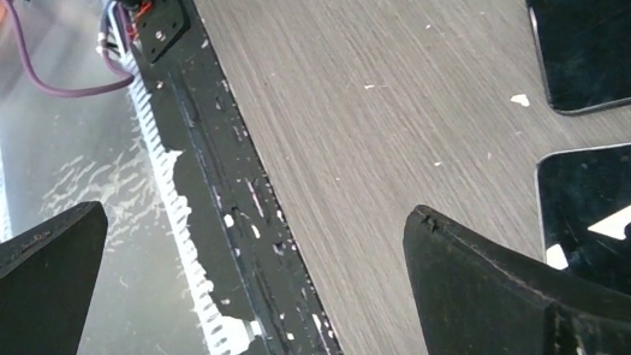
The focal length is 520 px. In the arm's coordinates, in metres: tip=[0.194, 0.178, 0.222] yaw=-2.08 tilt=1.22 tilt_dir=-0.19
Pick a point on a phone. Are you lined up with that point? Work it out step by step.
Phone: at (621, 195)
Going straight down, the gripper lands at: (489, 246)
Offset right in the image ≈ 0.072 m
Offset up in the image ≈ 0.022 m
Image right, in the arm's axes = (cos(yaw), sin(yaw)) = (cos(-2.08), sin(-2.08)) = (-0.487, -0.873)
Image up, in the arm's axes = (-sin(yaw), cos(yaw)) = (0.873, -0.487)
Move = offset right * image right + offset up * image up = 0.072 * (-0.487, -0.873) + 0.022 * (0.873, -0.487) = (-0.016, -0.074) m
New position = tip + move = (0.194, 0.178) + (-0.016, -0.074) = (0.178, 0.104) m
Length of the move = sqrt((-0.016)^2 + (-0.074)^2) = 0.076 m
Lined up (within 0.02 m)? 0.076 >= 0.02, so no
